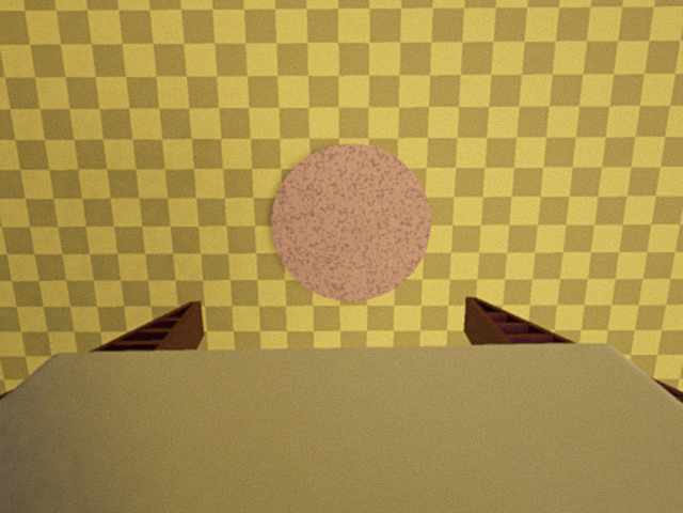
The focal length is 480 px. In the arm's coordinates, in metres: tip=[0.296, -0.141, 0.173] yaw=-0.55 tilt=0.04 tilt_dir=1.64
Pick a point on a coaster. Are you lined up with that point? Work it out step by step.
Coaster: pixel (351, 222)
Where the gripper would land: (339, 219)
Gap right in the image ≈ 0.007 m
Gap up in the image ≈ -0.002 m
Image right, in the arm's axes = (cos(yaw), sin(yaw)) = (cos(-0.55), sin(-0.55)) = (0.853, -0.523)
Image up, in the arm's axes = (-sin(yaw), cos(yaw)) = (0.523, 0.853)
Move = gap right * image right + gap up * image up = 0.007 * (0.853, -0.523) + (-0.002) * (0.523, 0.853) = (0.005, -0.005) m
Goal = tip + move = (0.296, -0.141) + (0.005, -0.005) = (0.301, -0.146) m
Length of the move = sqrt(0.005^2 + (-0.005)^2) = 0.007 m
Lined up (within 0.02 m)? 0.007 < 0.02, so yes
